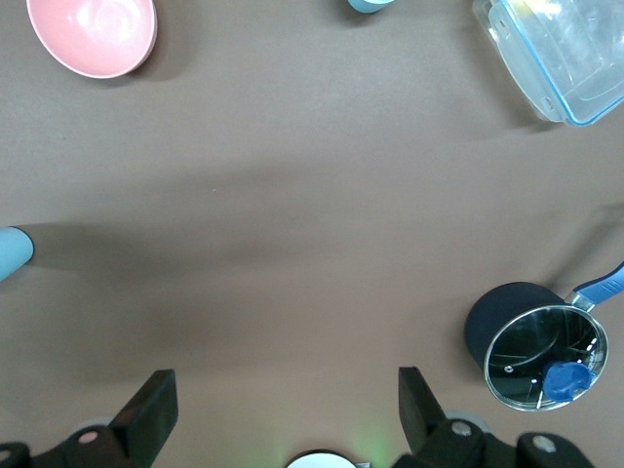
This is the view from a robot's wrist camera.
point (154,369) range from camera	605mm.
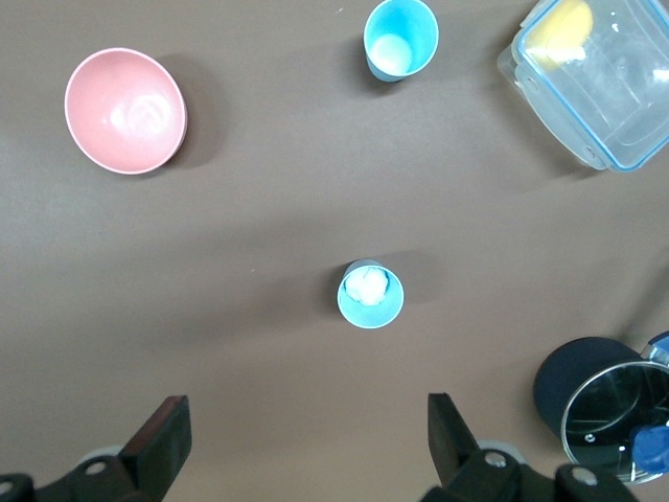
point (155,124) range from camera	499mm.
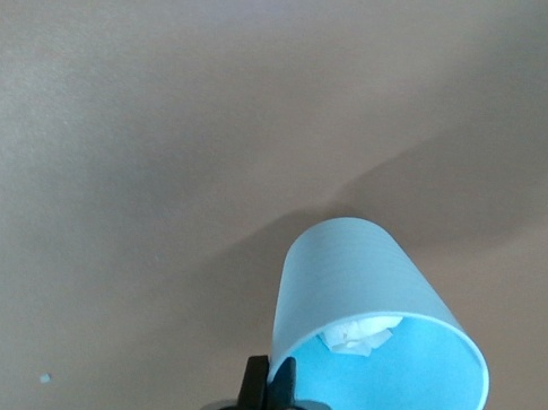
point (329,128) range from camera	216mm.
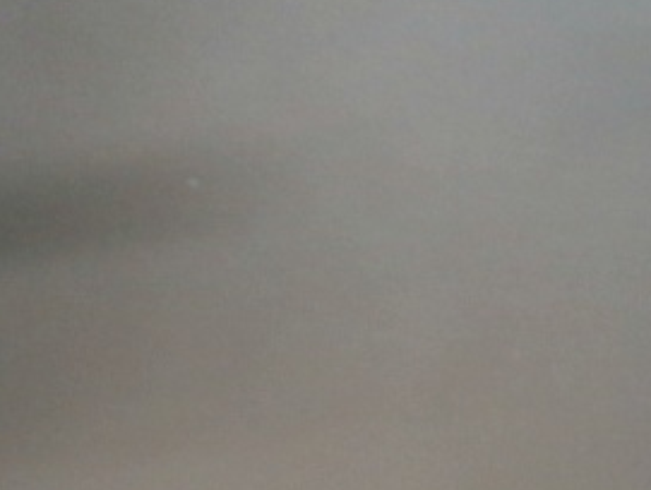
point (356,200) range from camera	411mm.
